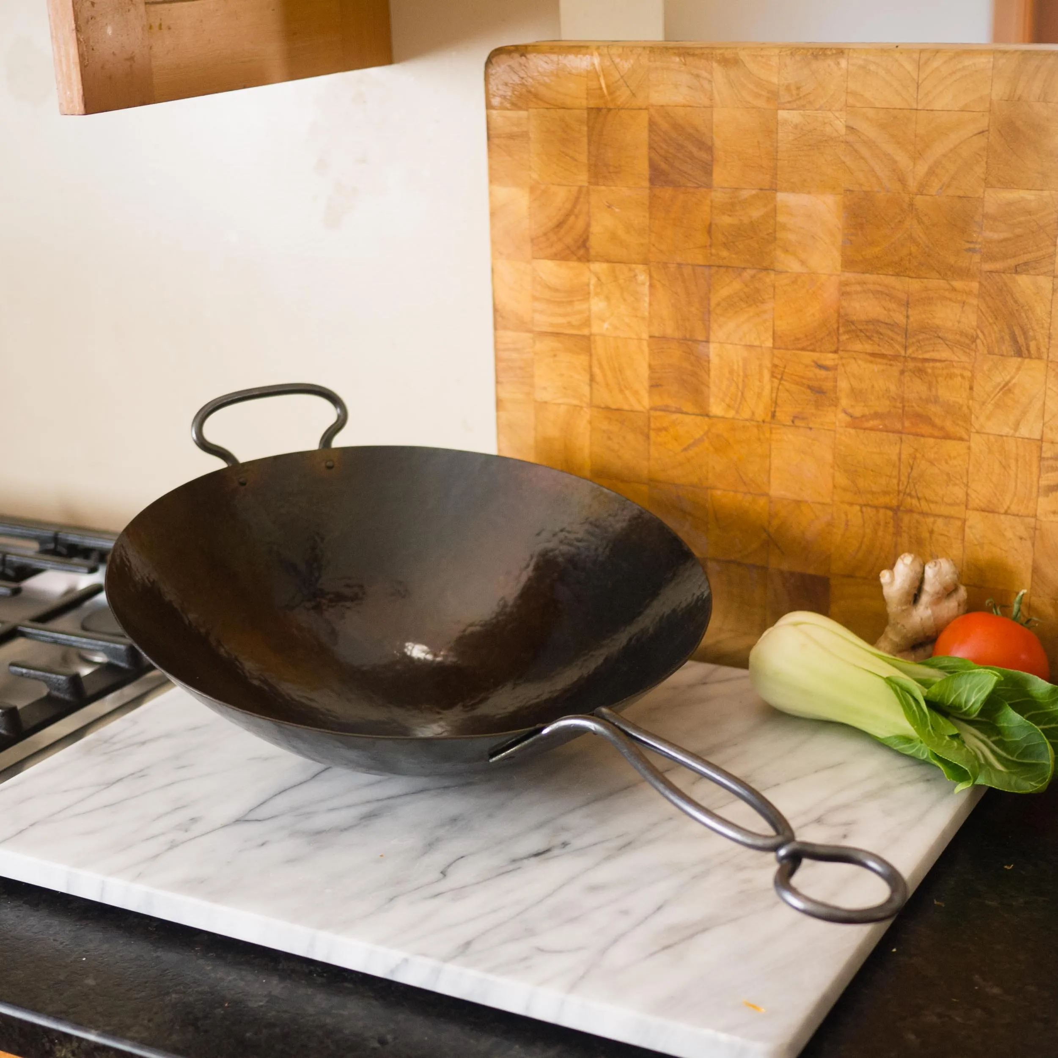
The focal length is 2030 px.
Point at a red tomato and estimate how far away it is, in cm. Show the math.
Location: (993, 643)
Endpoints: (942, 632), (1046, 657)
Size in the image = √((1046 - 942)² + (657 - 632)²) = 107 px
Real size ≈ 6.3 cm
Distance = focal length · real size / size in the image = 2030 · 6.3 / 107 = 119.5 cm
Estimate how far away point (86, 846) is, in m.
1.131
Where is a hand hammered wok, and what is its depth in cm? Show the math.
Location: (430, 618)
Endpoints: (131, 523), (899, 878)
Size in the image = √((899 - 131)² + (878 - 523)²) = 846 px
Real size ≈ 53.1 cm
Distance = focal length · real size / size in the image = 2030 · 53.1 / 846 = 127.4 cm
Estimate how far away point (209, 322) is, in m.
1.600
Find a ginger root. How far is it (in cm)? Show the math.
Location: (919, 604)
Endpoints: (902, 657), (935, 559)
Size in the image = √((935 - 902)² + (657 - 559)²) = 103 px
Real size ≈ 6.4 cm
Distance = focal length · real size / size in the image = 2030 · 6.4 / 103 = 126.1 cm
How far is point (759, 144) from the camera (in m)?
1.249
